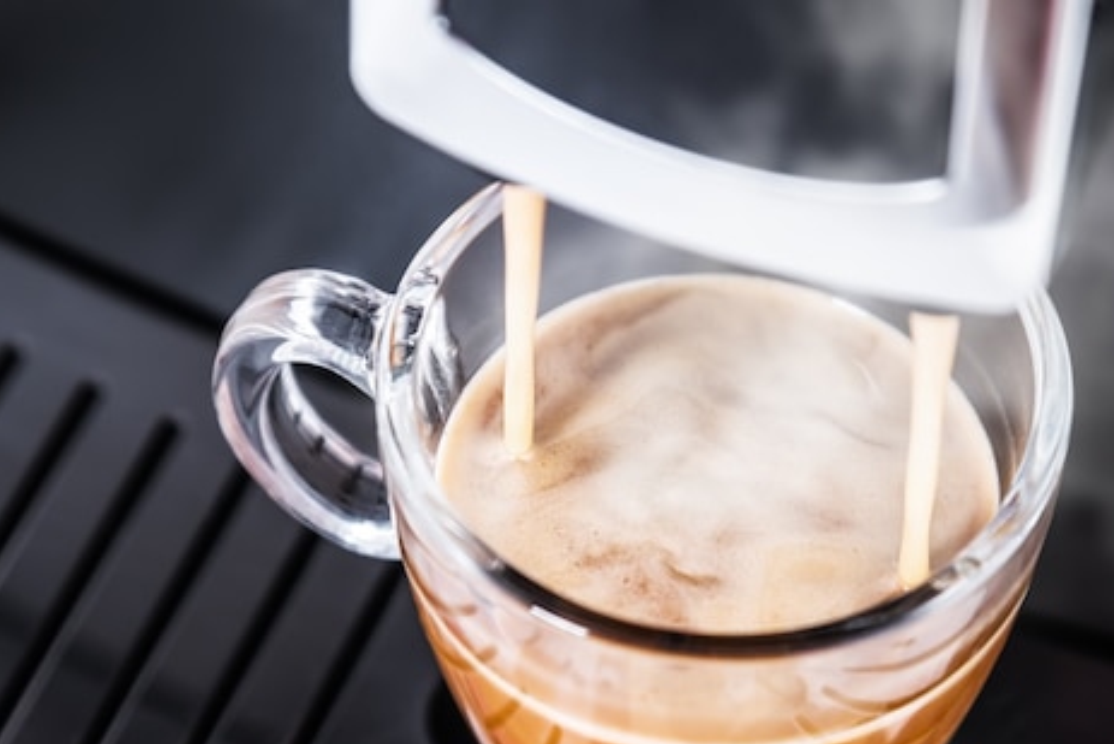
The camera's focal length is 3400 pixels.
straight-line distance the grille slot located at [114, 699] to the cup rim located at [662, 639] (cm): 8
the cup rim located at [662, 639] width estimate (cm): 7
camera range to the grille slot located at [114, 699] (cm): 38
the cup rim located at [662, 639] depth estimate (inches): 13
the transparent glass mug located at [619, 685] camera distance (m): 0.34
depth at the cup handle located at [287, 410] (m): 0.38
